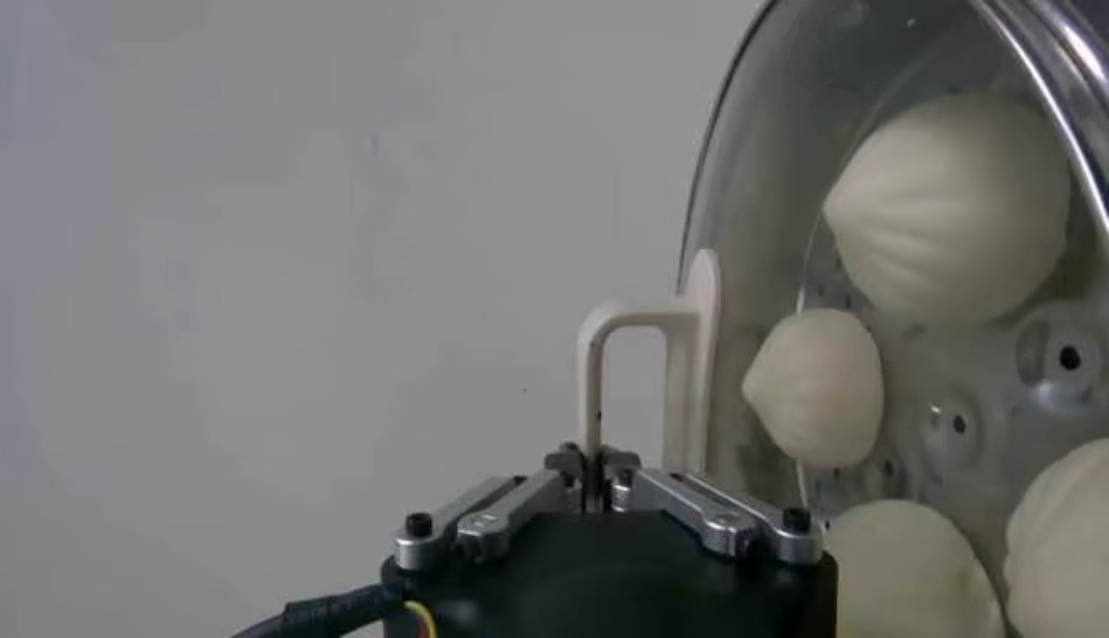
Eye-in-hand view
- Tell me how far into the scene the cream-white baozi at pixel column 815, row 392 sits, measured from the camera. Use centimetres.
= 26.3
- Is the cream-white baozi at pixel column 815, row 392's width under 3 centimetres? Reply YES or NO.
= NO
